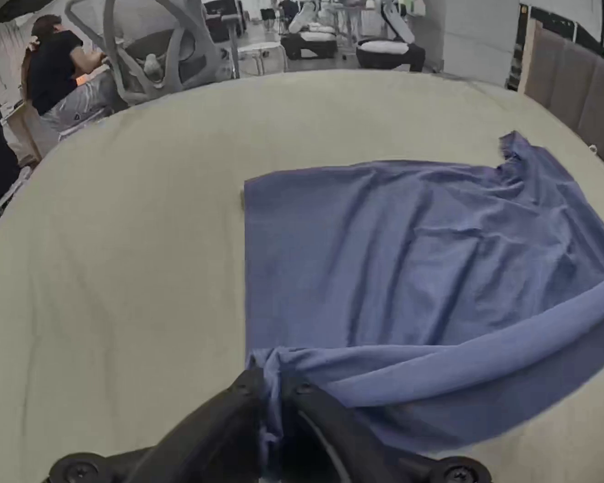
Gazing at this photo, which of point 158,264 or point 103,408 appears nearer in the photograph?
point 103,408

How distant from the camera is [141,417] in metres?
0.153

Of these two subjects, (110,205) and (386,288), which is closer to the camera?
(386,288)

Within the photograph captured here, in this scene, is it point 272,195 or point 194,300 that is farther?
point 272,195

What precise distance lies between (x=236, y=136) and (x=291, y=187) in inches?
8.19

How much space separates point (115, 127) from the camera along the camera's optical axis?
60.7 cm

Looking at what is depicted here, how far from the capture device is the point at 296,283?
23.4cm

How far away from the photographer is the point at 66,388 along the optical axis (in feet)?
0.517

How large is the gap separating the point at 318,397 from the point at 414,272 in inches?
7.39

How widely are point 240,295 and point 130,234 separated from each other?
19.0cm

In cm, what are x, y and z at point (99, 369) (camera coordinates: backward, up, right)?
(-17.6, -12.1, -19.1)

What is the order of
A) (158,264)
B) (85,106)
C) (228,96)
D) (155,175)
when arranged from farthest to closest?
(85,106) > (228,96) > (155,175) > (158,264)

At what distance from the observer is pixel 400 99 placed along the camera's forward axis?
549mm

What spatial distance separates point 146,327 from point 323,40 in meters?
3.602

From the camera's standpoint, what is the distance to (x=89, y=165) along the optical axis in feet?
1.513

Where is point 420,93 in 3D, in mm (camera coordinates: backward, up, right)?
(-594, 399, 326)

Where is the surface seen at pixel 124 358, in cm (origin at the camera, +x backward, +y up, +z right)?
(-18.6, -10.8, -16.3)

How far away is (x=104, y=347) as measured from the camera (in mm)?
191

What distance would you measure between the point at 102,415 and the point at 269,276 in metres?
0.207

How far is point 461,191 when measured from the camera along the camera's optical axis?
0.320 metres

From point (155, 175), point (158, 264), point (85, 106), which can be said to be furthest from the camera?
point (85, 106)

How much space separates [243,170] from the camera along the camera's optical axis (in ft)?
1.198

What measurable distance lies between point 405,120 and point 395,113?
33mm
